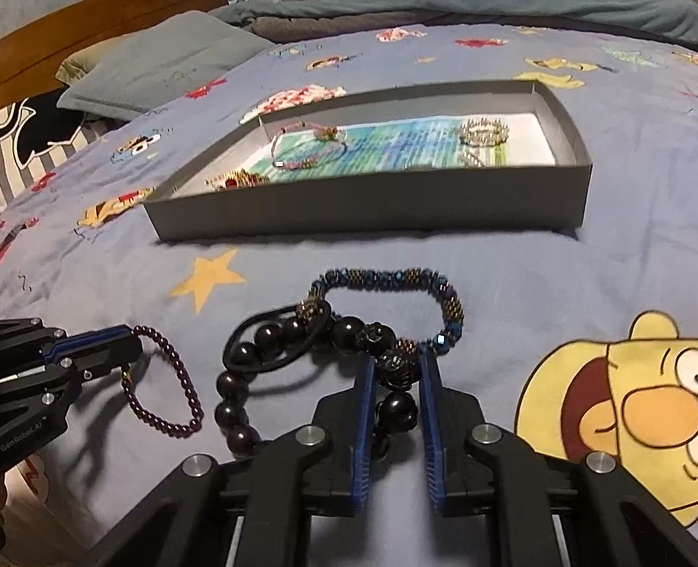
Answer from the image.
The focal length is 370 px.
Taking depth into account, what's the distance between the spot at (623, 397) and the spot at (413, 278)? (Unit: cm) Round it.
10 cm
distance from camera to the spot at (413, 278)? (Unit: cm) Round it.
16 cm
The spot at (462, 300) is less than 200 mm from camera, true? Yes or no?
Yes
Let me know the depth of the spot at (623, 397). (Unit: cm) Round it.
10 cm
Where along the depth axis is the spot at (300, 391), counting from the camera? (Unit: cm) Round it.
15 cm
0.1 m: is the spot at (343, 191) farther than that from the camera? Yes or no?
Yes
